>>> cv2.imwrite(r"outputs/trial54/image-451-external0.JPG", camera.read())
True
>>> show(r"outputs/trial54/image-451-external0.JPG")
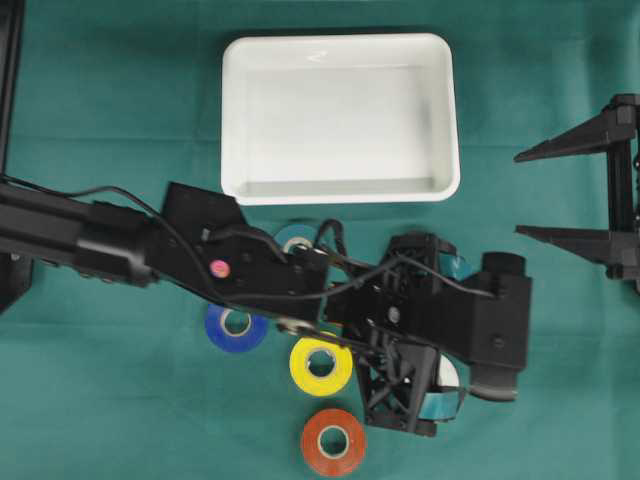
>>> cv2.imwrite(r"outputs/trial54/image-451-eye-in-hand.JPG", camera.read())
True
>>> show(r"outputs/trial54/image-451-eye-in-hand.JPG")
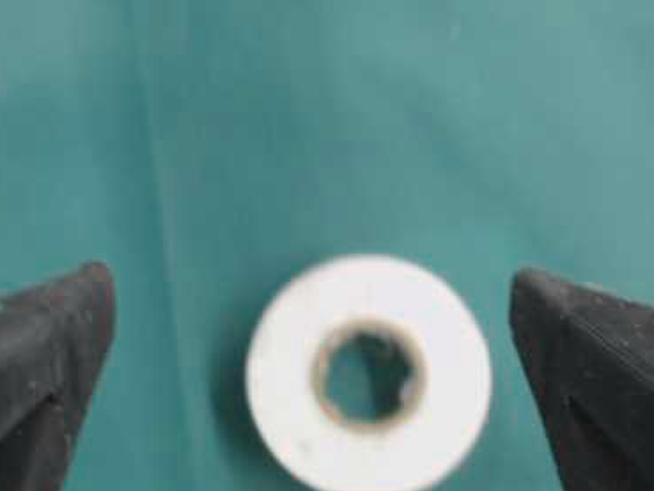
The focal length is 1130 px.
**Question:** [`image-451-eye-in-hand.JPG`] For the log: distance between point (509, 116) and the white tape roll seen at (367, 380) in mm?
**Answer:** 105 millimetres

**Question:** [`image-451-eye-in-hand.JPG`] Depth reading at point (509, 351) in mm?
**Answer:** 382 millimetres

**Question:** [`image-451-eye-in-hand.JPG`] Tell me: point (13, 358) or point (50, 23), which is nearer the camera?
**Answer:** point (13, 358)

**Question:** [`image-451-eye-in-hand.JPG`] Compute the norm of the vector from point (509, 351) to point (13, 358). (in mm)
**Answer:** 279 millimetres

